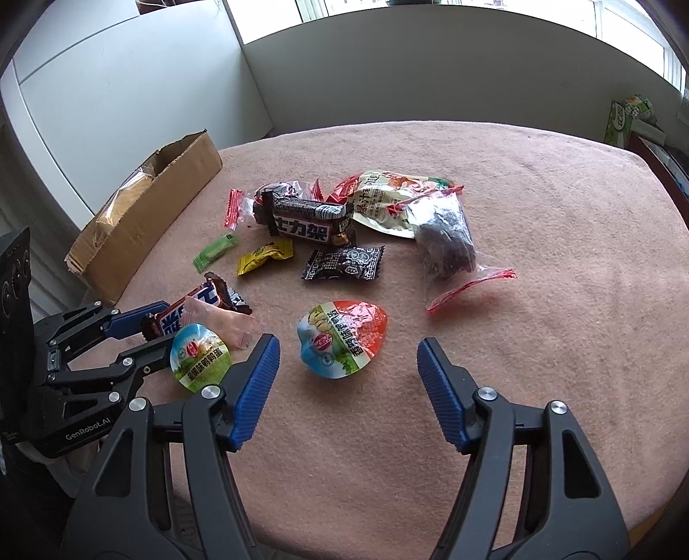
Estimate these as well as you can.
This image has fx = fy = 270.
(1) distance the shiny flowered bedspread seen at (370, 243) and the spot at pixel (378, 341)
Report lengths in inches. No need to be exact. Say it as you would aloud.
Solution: Can't see any shiny flowered bedspread.
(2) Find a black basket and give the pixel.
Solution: Not in this picture.
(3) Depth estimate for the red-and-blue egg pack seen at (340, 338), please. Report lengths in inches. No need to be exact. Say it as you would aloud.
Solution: Five inches.
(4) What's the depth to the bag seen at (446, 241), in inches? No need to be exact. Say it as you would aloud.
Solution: Five inches.
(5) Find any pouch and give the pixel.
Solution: (383, 200)
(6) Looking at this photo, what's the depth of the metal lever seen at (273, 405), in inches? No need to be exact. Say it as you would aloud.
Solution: Not visible.
